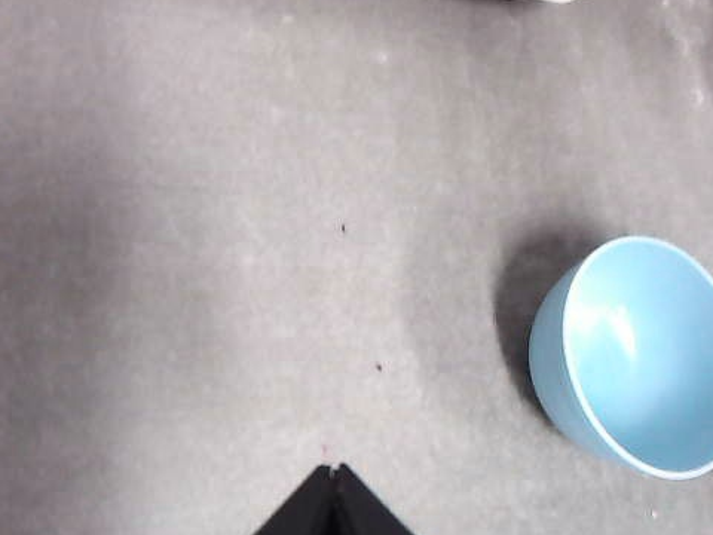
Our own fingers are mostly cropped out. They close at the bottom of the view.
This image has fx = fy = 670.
Please estimate how far the blue bowl seen at <639, 367> lies ahead of the gripper tips along its pointing axis. 24.4 cm
Is the gripper currently to the right of the blue bowl seen at <639, 367>, so that it must move left? no
